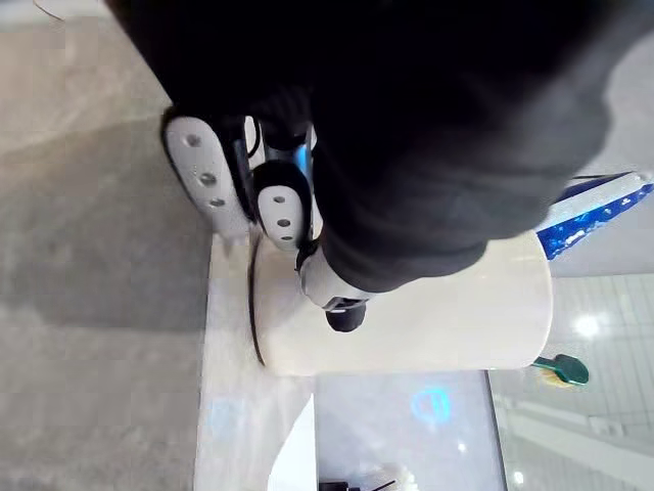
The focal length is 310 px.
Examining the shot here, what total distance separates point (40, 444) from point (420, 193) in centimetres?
9.1

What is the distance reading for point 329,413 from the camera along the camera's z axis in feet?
1.707

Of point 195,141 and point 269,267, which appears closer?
point 195,141

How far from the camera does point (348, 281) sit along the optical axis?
0.311 ft

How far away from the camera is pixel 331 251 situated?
84mm

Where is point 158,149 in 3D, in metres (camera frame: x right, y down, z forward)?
(-0.056, -0.034, 0.096)

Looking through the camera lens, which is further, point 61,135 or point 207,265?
point 207,265

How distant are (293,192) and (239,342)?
6.8 cm

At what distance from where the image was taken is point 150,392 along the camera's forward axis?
0.260 feet

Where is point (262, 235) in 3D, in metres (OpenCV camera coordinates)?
(-0.040, -0.012, 0.163)

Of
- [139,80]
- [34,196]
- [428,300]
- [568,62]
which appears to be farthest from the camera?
[428,300]

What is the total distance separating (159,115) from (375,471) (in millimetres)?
565

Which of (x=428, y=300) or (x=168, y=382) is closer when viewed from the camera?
(x=168, y=382)

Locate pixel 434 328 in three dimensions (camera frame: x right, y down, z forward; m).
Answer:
(0.043, 0.031, 0.137)

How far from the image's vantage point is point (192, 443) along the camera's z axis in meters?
0.087

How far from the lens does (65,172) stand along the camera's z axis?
78 mm

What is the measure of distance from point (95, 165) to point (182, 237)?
0.093 feet

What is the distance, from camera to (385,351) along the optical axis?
143 mm

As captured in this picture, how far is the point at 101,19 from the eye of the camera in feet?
0.313

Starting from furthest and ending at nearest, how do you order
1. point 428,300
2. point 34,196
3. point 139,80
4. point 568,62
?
1. point 428,300
2. point 139,80
3. point 34,196
4. point 568,62

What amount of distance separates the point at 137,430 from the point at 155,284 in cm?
3.6

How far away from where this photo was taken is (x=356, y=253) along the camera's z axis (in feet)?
0.247

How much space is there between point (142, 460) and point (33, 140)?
0.271 ft
